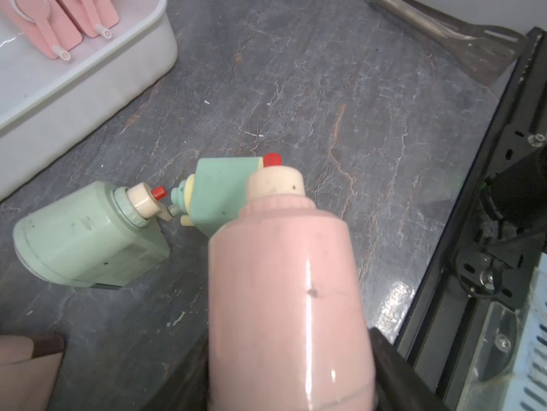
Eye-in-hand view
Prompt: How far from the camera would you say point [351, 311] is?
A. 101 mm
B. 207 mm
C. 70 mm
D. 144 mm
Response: C

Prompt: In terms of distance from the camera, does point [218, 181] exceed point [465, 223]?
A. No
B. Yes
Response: A

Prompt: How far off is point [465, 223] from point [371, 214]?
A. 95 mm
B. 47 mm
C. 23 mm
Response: A

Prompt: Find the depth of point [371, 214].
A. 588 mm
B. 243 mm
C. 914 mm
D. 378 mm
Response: B

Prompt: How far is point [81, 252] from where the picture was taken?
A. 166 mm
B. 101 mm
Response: A

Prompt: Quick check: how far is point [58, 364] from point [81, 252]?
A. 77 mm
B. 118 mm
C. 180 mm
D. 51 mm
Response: B

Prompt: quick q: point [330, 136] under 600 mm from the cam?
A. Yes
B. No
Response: A

